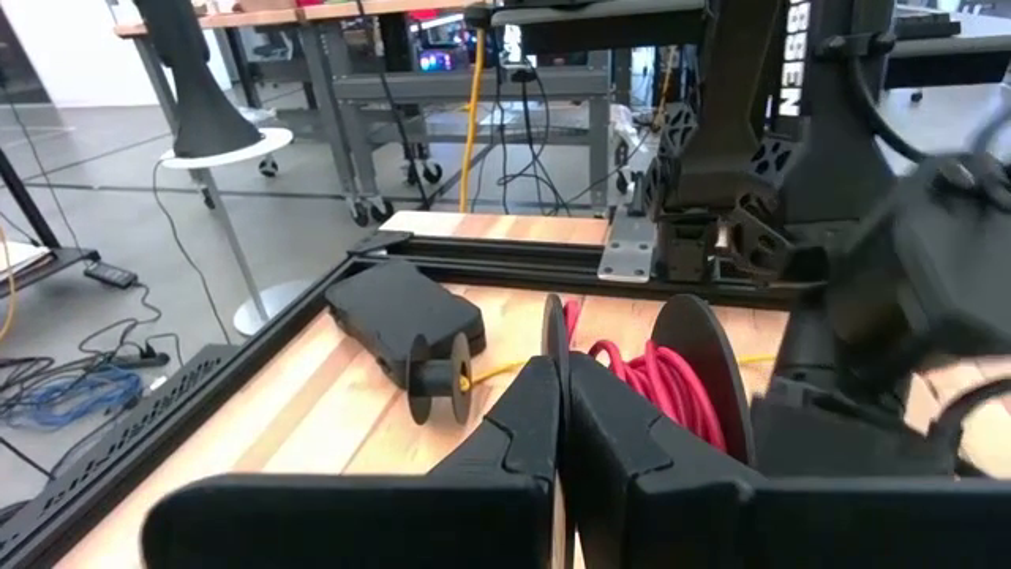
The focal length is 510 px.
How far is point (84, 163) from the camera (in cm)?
376.1
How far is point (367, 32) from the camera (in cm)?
238.8
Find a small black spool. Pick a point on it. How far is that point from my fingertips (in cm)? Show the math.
Where the fingertips would meet: at (557, 379), depth ~ 11.0 cm
Small black spool: at (433, 376), depth ~ 37.3 cm
Forward = object depth - fingertip depth = 37.3 - 11.0 = 26.3 cm
Right of the fingertips ~ -6.5 cm
Down from the fingertips ~ 4.5 cm
Straight-line distance = sqrt(forward**2 + right**2 + down**2) = sqrt(26.3**2 + (-6.5)**2 + 4.5**2) = 27.5 cm
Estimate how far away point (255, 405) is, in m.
0.424
